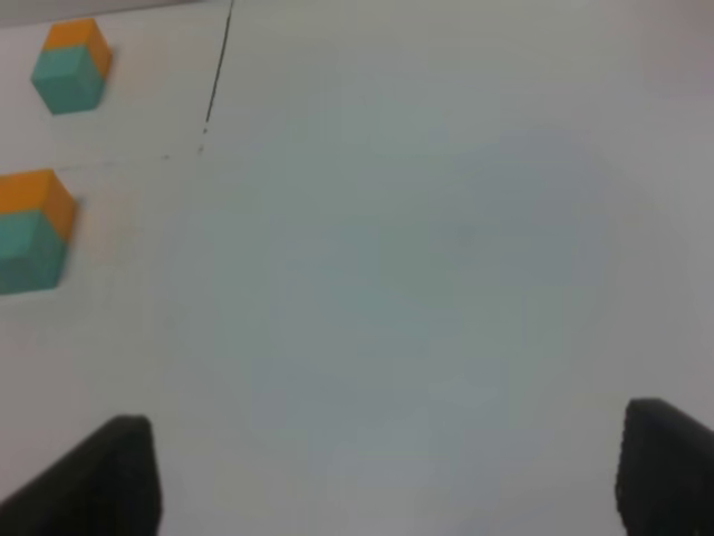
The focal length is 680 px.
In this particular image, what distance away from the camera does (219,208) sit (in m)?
0.501

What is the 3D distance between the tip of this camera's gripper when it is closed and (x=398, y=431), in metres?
0.262

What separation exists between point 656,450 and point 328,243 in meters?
0.368

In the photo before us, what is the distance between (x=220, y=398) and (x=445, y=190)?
0.694ft

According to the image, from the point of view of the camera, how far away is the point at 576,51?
564mm

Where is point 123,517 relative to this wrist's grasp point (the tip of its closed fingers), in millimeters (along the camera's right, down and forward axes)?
(-39, 8, -15)

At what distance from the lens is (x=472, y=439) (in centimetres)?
36.6

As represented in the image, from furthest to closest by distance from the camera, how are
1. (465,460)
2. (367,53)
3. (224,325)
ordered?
(367,53) > (224,325) > (465,460)

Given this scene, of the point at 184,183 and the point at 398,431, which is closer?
the point at 398,431

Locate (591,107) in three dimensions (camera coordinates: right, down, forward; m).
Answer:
(0.176, -0.122, 0.520)

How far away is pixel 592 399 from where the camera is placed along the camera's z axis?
1.222ft

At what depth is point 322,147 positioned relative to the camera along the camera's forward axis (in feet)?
1.736

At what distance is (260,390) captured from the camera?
0.401 metres

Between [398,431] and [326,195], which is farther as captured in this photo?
[326,195]

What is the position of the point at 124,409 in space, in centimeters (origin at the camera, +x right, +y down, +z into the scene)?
(-13.9, 8.3, 40.4)

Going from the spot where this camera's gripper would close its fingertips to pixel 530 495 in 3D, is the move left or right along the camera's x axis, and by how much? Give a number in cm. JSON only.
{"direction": "right", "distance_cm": 8.4}

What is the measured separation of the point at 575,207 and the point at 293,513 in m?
0.267

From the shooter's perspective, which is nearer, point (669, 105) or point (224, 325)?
point (224, 325)

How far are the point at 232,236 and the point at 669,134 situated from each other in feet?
1.051

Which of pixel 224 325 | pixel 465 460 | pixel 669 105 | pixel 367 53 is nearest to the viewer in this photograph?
pixel 465 460

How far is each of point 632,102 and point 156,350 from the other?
387 millimetres

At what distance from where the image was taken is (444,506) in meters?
0.346

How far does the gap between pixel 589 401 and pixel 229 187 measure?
0.297 metres

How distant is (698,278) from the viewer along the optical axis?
41.2cm

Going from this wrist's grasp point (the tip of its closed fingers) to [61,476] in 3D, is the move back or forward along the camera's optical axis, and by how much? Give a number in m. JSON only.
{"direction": "back", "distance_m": 0.026}

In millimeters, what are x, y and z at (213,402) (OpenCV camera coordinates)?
(-85, 78, 400)

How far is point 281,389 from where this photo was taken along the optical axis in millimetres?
399
